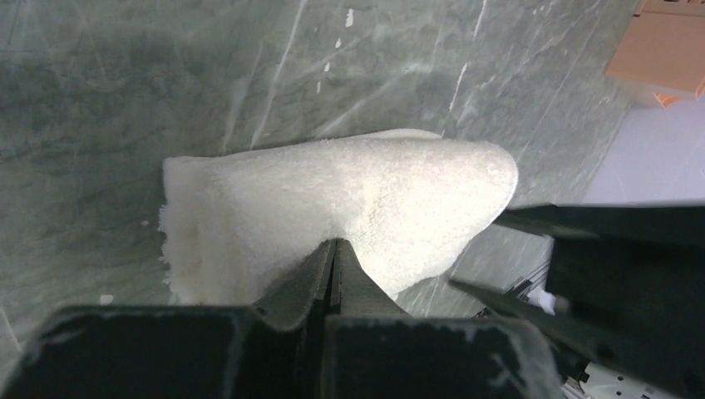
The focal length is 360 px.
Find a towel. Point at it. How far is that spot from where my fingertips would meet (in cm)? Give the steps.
Where the fingertips would meet: at (336, 244), depth ≈ 14.9 cm
Towel: at (400, 190), depth ≈ 15.0 cm
Ahead = object depth - fingertip depth = 15.0 - 14.9 = 0.1 cm
Right of the fingertips ≈ 2.6 cm
Down from the fingertips ≈ -2.2 cm
Distance = √(ahead² + right² + down²) = √(0.1² + 2.6² + (-2.2)²) = 3.4 cm
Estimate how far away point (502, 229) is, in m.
0.423
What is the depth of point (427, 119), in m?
0.217
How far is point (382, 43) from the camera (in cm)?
16.6
